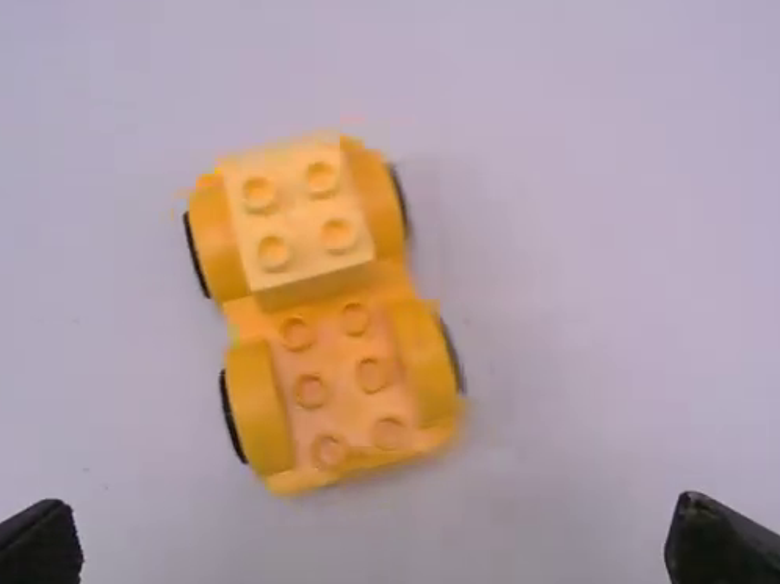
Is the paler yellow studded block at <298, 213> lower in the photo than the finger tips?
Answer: No.
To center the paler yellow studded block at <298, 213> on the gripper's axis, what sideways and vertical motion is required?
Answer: It's 1.8 centimeters left and 2.7 centimeters up in the gripper's frame.
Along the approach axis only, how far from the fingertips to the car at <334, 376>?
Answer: Looks like 6.5 centimeters.
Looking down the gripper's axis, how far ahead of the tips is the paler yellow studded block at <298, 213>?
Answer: I'd say 7.8 centimeters.
